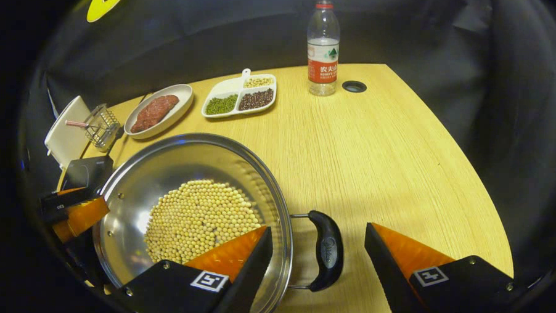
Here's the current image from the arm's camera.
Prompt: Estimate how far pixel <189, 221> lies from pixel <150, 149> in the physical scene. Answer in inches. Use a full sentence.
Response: Going straight from pixel <150, 149> to pixel <189, 221> covers 4.7 in.

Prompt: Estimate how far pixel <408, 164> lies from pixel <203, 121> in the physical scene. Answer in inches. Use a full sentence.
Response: Going straight from pixel <203, 121> to pixel <408, 164> covers 15.1 in.

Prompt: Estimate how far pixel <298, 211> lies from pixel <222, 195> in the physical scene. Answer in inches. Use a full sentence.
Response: Going straight from pixel <222, 195> to pixel <298, 211> covers 3.8 in.

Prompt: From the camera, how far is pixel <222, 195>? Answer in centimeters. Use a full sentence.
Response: Pixel <222, 195> has a depth from the camera of 23.9 cm.

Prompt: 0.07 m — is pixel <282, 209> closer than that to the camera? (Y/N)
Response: N.

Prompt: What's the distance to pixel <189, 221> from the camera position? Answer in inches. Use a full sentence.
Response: Along the camera's viewing axis, pixel <189, 221> is 8.8 in out.

